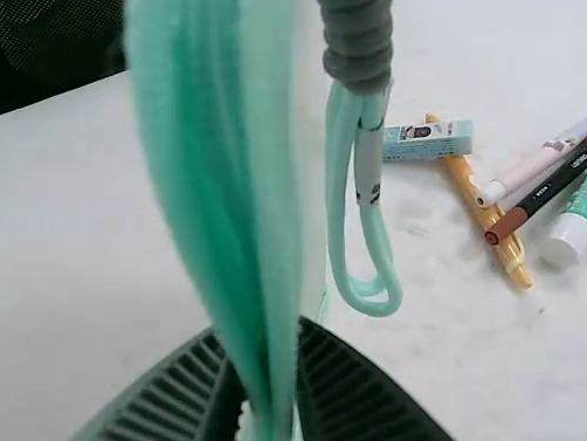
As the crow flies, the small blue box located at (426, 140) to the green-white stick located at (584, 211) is 9 centimetres.
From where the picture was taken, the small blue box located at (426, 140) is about 32 centimetres away.
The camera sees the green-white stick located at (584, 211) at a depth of 27 centimetres.
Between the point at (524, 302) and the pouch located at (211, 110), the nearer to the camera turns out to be the pouch located at (211, 110).
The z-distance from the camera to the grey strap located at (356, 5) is 10 centimetres.
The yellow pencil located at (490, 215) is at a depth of 29 centimetres.
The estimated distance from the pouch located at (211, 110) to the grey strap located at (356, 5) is 3 centimetres.
